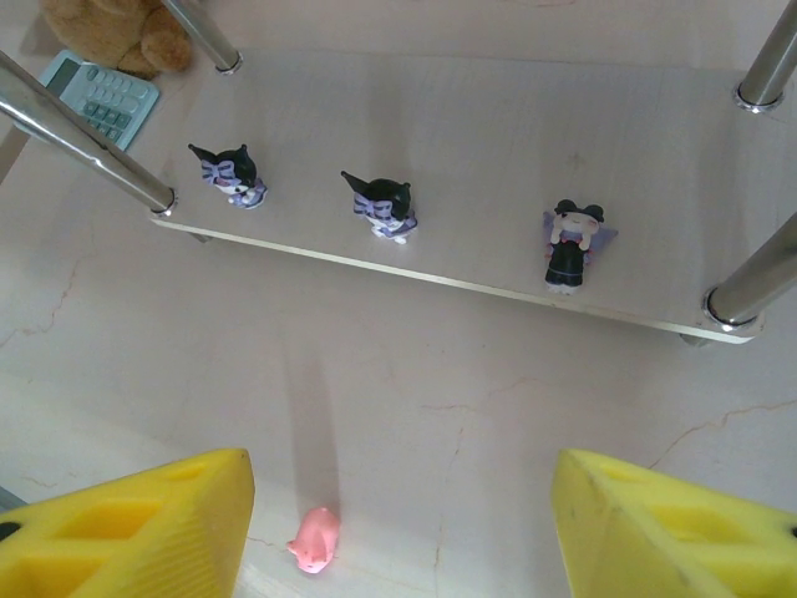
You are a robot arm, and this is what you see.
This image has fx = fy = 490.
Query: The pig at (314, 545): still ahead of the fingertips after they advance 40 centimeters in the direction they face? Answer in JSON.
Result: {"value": false}
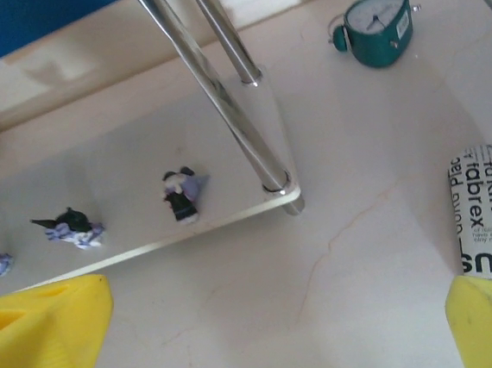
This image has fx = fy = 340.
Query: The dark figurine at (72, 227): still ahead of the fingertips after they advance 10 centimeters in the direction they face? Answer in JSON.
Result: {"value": true}
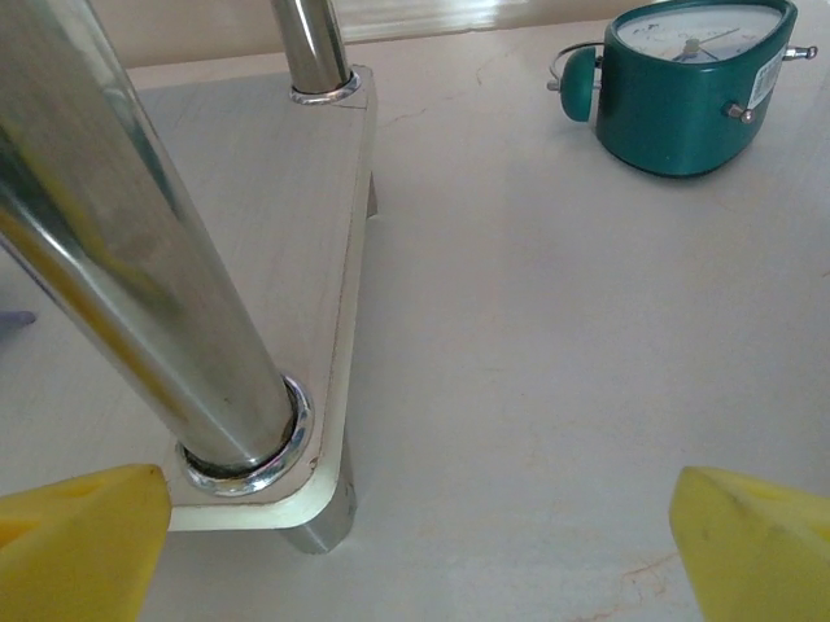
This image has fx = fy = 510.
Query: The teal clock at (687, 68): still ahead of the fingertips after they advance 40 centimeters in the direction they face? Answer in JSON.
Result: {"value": false}
